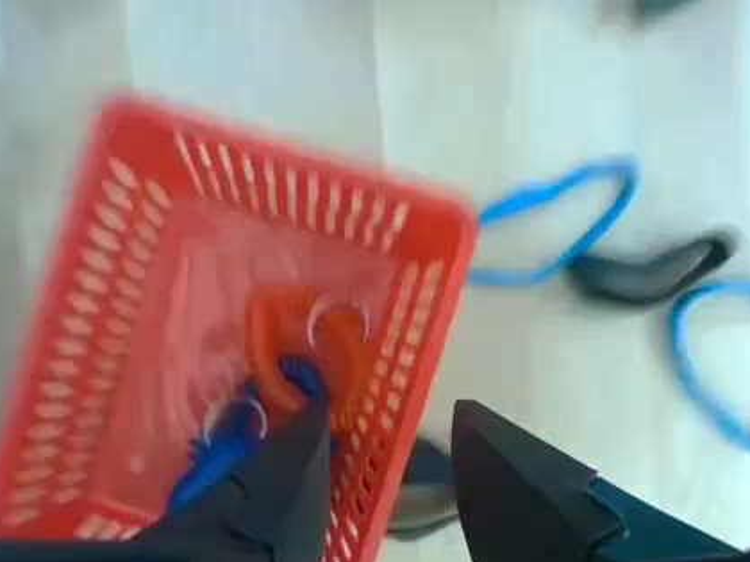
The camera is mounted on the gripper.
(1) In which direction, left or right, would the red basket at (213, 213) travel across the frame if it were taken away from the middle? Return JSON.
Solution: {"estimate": "left"}
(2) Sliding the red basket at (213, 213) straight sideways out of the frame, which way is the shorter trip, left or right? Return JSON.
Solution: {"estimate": "left"}
